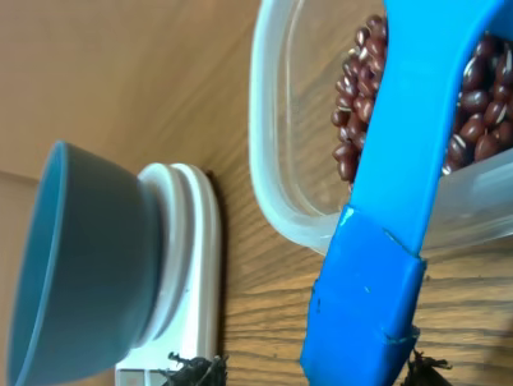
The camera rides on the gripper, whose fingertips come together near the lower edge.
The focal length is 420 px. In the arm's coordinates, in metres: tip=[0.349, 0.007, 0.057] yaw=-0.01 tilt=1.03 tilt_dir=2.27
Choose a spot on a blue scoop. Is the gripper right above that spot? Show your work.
Blue scoop: at (361, 332)
Spot straight below the gripper: (469, 371)
Error right in the image ≈ 0.024 m (measured parallel to the ground, though from here the point appears left of the landing spot)
Error up in the image ≈ 0.009 m
Image right, in the arm's axes = (cos(yaw), sin(yaw)) = (cos(-0.01), sin(-0.01)) = (1.000, -0.010)
Image up, in the arm's axes = (-sin(yaw), cos(yaw)) = (0.010, 1.000)
Move = error right × image right + error up × image up = 0.024 × (1.000, -0.010) + 0.009 × (0.010, 1.000) = (0.024, 0.009) m
New position = tip + move = (0.349, 0.007) + (0.024, 0.009) = (0.373, 0.016) m
Length of the move = √(0.024² + 0.009²) = 0.026 m
Lined up (within 0.02 m)? 0.026 ≥ 0.02, so no
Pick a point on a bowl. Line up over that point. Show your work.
Bowl: at (88, 272)
Spot straight below the gripper: (469, 371)
Error right in the image ≈ -0.172 m
Error up in the image ≈ 0.044 m
Image right, in the arm's axes = (cos(yaw), sin(yaw)) = (cos(-0.01), sin(-0.01)) = (1.000, -0.010)
Image up, in the arm's axes = (-sin(yaw), cos(yaw)) = (0.010, 1.000)
Move = error right × image right + error up × image up = -0.172 × (1.000, -0.010) + 0.044 × (0.010, 1.000) = (-0.172, 0.046) m
New position = tip + move = (0.349, 0.007) + (-0.172, 0.046) = (0.177, 0.053) m
Length of the move = √((-0.172)² + 0.046²) = 0.178 m
Lined up before moving (within 0.02 m)? 0.178 ≥ 0.02, so no
